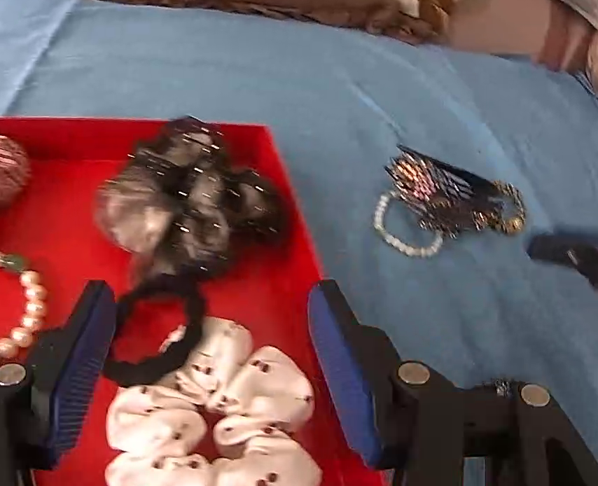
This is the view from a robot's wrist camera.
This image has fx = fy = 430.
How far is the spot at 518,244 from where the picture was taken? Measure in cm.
33.8
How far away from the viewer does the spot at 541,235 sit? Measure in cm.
24.4
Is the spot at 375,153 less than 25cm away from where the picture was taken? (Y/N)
N
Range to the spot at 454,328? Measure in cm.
26.6
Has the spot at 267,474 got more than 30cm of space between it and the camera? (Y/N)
N
